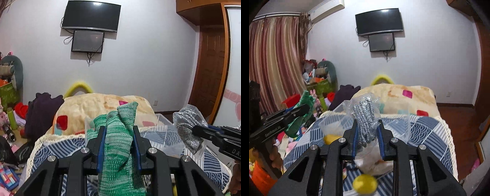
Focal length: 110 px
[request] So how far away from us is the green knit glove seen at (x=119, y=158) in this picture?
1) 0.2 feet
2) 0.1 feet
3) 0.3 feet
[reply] 3) 0.3 feet
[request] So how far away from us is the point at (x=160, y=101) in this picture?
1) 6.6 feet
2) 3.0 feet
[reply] 1) 6.6 feet
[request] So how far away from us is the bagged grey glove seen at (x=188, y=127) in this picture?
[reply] 0.5 feet
